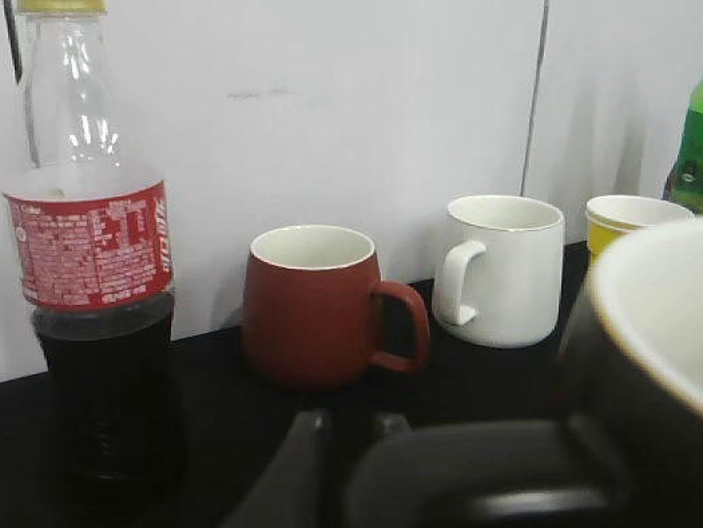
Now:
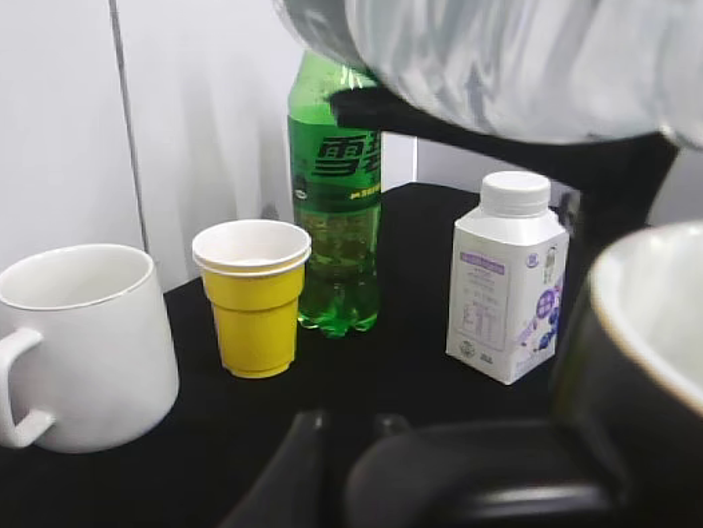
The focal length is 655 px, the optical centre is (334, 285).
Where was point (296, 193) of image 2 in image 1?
[682, 176]
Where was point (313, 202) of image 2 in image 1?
[699, 185]
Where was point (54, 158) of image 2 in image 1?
[479, 127]
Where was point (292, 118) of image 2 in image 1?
[691, 108]
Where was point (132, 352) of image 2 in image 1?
[540, 275]
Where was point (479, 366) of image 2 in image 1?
out of view
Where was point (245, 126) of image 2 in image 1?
[617, 120]
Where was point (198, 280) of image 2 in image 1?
hidden
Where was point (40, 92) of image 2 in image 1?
[484, 75]
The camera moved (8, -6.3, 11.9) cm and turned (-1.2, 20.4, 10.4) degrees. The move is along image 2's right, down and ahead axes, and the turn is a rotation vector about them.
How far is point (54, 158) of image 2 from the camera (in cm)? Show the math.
Match in image 1: (479, 127)
Lens distortion: small
Corrected for the turn = (479, 127) rotated by (1.2, -20.4, -10.4) degrees = (212, 111)
Disparity in x = 212 - 54 = 158 px
Pixels from centre = 212 - 334 = -122 px
Depth = (focal length * move right - pixels from centre * move ahead) / disparity = (655 * 8 - (-122) * 11.9) / 158 = (5240 - (-1451.8)) / 158 = 6691.8 / 158 = 42.4 cm
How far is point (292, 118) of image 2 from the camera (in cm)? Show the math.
Match in image 1: (691, 108)
Lens distortion: small
Corrected for the turn = (691, 108) rotated by (1.2, -20.4, -10.4) degrees = (397, 77)
Disparity in x = 397 - 292 = 105 px
Pixels from centre = 397 - 334 = 63 px
Depth = (focal length * move right - pixels from centre * move ahead) / disparity = (655 * 8 - 63 * 11.9) / 105 = (5240 - 749.7) / 105 = 4490.3 / 105 = 42.8 cm
